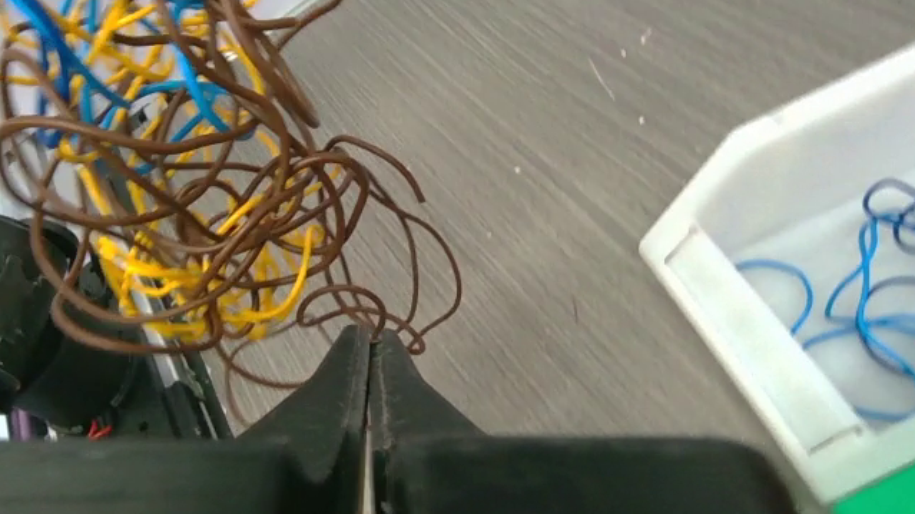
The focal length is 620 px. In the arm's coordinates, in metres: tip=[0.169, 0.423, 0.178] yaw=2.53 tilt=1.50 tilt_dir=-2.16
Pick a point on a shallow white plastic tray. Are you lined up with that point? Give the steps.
Shallow white plastic tray: pixel (898, 122)
Spot straight below the gripper: (495, 504)
Offset right in the picture ≈ 0.187 m
Offset up in the picture ≈ 0.115 m
Picture right, in the arm's axes = (cos(yaw), sin(yaw)) = (cos(2.53), sin(2.53)) = (-0.819, 0.574)
Picture up, in the arm's axes = (-sin(yaw), cos(yaw)) = (-0.574, -0.819)
Move = offset right × picture right + offset up × picture up = 0.187 × (-0.819, 0.574) + 0.115 × (-0.574, -0.819) = (-0.219, 0.013) m
Target = tip + move = (0.169, 0.423) + (-0.219, 0.013) = (-0.050, 0.436) m
Length of the move = √((-0.219)² + 0.013²) = 0.219 m
Lined up (within 0.02 m)? 0.219 ≥ 0.02, so no
